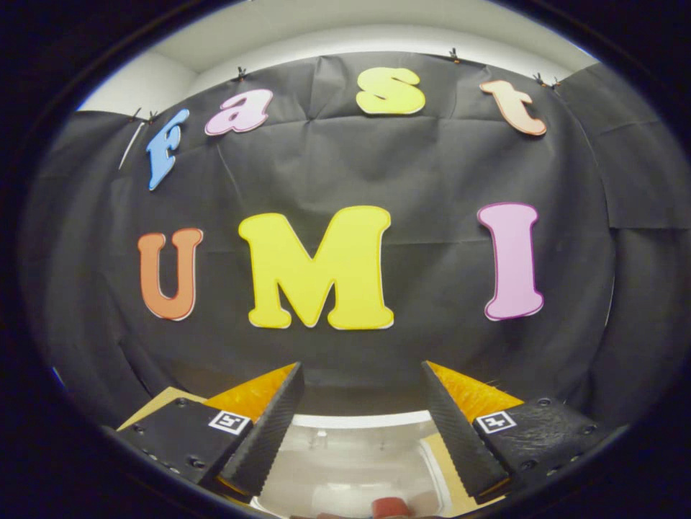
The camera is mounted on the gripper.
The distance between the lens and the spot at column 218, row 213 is 51.4cm.
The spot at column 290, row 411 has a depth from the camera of 10.5cm.
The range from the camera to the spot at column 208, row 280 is 51.5cm.
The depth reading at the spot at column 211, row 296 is 51.4cm.
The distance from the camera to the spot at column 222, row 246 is 51.3cm.
